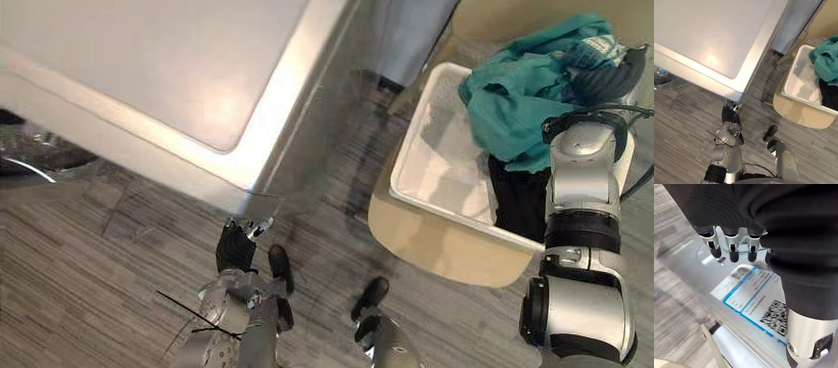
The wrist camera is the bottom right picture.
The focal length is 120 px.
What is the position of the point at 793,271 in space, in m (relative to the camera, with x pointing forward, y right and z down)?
(0.060, 0.025, -0.002)

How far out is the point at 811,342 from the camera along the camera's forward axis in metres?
0.075

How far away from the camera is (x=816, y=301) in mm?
64

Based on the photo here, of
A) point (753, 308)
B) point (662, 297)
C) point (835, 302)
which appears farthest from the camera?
point (662, 297)

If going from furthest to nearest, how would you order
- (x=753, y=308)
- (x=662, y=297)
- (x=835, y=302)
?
1. (x=662, y=297)
2. (x=753, y=308)
3. (x=835, y=302)

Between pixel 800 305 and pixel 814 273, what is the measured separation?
0.026 meters

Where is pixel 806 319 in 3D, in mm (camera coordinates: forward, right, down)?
(72, 38, 27)

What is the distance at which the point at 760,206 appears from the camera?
0.066 meters

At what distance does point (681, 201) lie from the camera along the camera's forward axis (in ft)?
0.282

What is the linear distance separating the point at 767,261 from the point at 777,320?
0.245ft

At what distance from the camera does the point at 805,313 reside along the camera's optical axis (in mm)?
71

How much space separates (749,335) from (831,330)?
0.084 meters

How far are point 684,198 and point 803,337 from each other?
124mm

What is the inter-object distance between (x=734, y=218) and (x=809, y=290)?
69 millimetres

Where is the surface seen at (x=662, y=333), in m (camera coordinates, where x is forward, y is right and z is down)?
(0.737, -0.538, 0.368)

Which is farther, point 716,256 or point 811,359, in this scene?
point 716,256

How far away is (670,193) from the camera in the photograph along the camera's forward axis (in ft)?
0.296

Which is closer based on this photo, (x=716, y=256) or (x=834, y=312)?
(x=834, y=312)

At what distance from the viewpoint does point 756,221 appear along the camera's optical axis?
75 millimetres

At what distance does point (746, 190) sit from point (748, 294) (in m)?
0.127

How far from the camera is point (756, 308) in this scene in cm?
14.7

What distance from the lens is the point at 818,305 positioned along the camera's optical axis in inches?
2.54

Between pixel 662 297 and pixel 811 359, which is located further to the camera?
pixel 662 297
